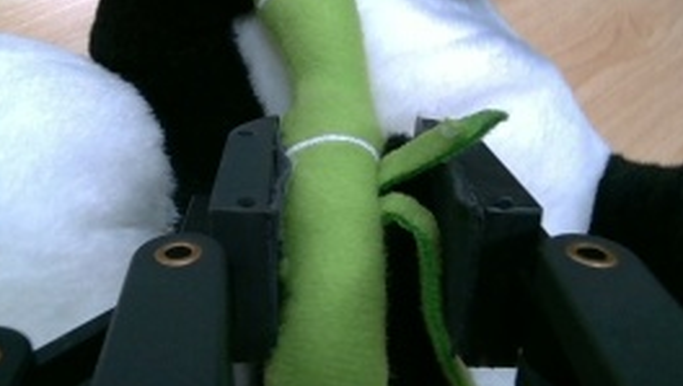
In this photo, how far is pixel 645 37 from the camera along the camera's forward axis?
0.29m

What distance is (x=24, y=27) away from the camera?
22.0 cm

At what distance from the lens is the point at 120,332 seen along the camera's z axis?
58mm

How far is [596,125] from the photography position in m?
0.26

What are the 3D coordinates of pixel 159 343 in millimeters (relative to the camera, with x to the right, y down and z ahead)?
(-18, 15, 56)

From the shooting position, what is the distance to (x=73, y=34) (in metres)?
0.22

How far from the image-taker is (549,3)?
0.946 feet

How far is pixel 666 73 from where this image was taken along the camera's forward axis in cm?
28.0

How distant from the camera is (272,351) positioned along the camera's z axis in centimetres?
8.1

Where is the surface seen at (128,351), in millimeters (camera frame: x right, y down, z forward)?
(-21, 16, 55)

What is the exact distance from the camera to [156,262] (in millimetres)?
69
